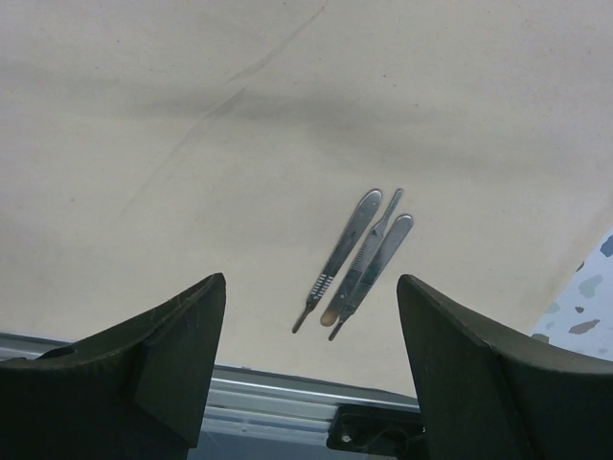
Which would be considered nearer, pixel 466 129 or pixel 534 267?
pixel 466 129

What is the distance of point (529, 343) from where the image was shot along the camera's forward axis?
80mm

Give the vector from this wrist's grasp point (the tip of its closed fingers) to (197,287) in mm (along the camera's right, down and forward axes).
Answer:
(-37, -1, -24)

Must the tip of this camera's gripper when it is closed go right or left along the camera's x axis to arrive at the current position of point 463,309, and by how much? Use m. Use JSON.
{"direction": "right", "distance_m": 0.043}

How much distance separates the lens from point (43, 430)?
54 millimetres

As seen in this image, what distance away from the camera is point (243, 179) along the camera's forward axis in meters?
0.221

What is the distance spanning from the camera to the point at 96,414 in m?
0.062

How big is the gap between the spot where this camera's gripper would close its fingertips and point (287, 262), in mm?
108

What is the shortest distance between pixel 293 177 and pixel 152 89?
87mm

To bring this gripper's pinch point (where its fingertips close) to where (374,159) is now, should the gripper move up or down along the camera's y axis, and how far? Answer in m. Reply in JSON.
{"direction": "up", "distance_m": 0.061}

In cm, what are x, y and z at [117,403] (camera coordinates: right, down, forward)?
(-3.6, 3.0, 6.8)

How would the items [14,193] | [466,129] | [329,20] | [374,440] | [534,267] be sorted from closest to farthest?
[329,20]
[466,129]
[14,193]
[534,267]
[374,440]

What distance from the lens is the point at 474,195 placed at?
0.738 feet

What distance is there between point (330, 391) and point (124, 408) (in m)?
0.302

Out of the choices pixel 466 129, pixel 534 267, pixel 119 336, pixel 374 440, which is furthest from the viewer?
pixel 374 440

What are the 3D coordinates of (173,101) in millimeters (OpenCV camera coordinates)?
(-73, -70, 195)

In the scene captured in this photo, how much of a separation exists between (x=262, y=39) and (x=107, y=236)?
161mm

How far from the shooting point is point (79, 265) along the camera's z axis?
0.857 feet

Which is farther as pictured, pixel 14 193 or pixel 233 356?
pixel 233 356

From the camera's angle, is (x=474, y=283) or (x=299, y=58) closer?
(x=299, y=58)

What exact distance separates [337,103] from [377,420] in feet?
0.988

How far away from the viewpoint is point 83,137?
0.207 m

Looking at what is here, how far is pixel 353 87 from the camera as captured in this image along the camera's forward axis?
19.0cm

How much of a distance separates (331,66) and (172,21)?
0.077 metres

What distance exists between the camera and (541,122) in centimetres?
19.8

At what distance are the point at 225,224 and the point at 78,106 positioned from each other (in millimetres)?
101

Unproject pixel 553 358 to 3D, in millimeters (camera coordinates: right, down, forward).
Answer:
(42, 22, 65)
